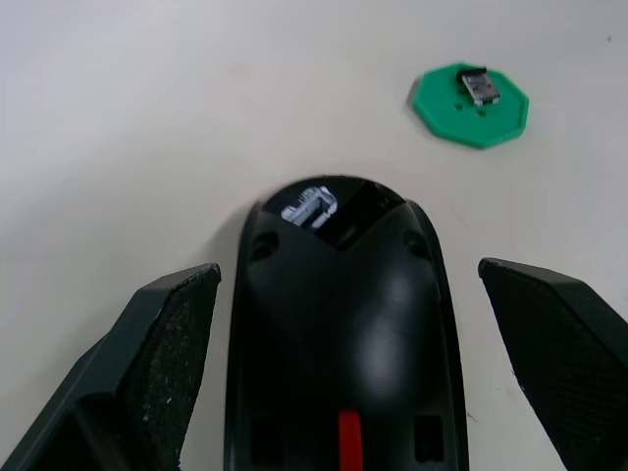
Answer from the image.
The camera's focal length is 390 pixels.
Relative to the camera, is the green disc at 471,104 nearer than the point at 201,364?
No
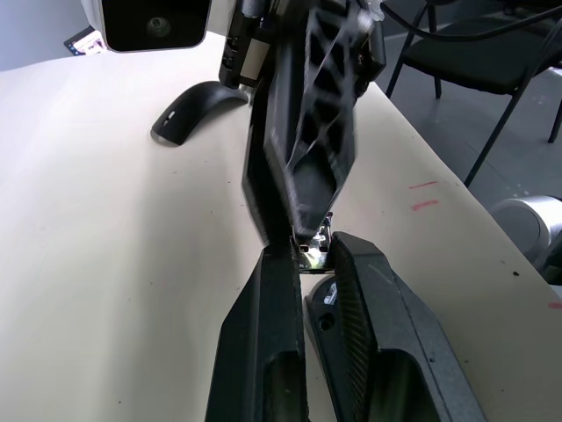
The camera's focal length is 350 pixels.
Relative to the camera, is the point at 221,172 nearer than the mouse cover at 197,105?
Yes
